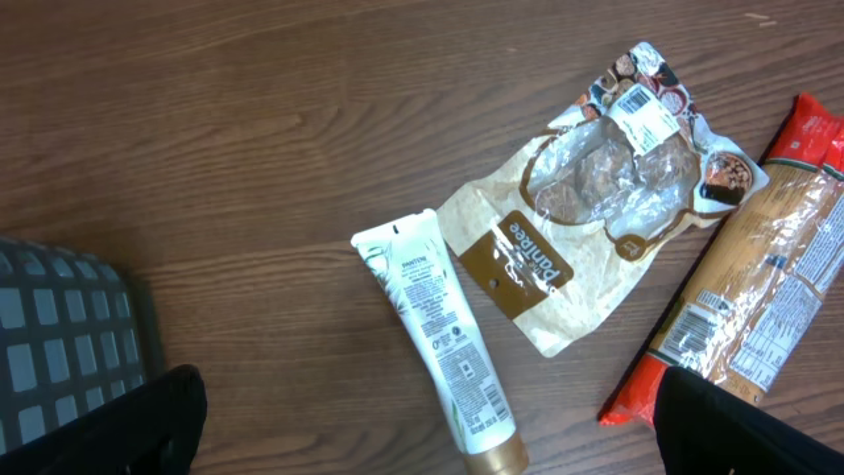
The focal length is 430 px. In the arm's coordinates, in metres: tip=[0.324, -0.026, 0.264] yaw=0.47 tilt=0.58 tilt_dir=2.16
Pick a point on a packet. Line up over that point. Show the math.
Packet: pixel (558, 226)
Going straight down, the gripper lands at: (446, 320)
Gap right in the image ≈ 0.087 m
Gap up in the image ≈ 0.072 m
Image right, in the arm's axes = (cos(yaw), sin(yaw)) = (cos(0.47), sin(0.47)) = (0.892, 0.453)
Image up, in the arm's axes = (-sin(yaw), cos(yaw)) = (-0.453, 0.892)
Move = gap right * image right + gap up * image up = 0.087 * (0.892, 0.453) + 0.072 * (-0.453, 0.892) = (0.045, 0.104) m
Goal = tip + move = (0.324, -0.026) + (0.045, 0.104) = (0.369, 0.078) m
Distance to move = sqrt(0.045^2 + 0.104^2) = 0.113 m
Lined up already (within 0.02 m)? 0.113 >= 0.02, so no
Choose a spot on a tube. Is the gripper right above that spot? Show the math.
Tube: pixel (402, 250)
Going straight down, the gripper lands at: (446, 320)
Gap right in the image ≈ -0.035 m
Gap up in the image ≈ 0.055 m
Image right, in the arm's axes = (cos(yaw), sin(yaw)) = (cos(0.47), sin(0.47)) = (0.892, 0.453)
Image up, in the arm's axes = (-sin(yaw), cos(yaw)) = (-0.453, 0.892)
Move = gap right * image right + gap up * image up = -0.035 * (0.892, 0.453) + 0.055 * (-0.453, 0.892) = (-0.056, 0.033) m
Goal = tip + move = (0.324, -0.026) + (-0.056, 0.033) = (0.268, 0.007) m
Distance to move = sqrt((-0.056)^2 + 0.033^2) = 0.065 m
Lined up (within 0.02 m)? 0.065 >= 0.02, so no
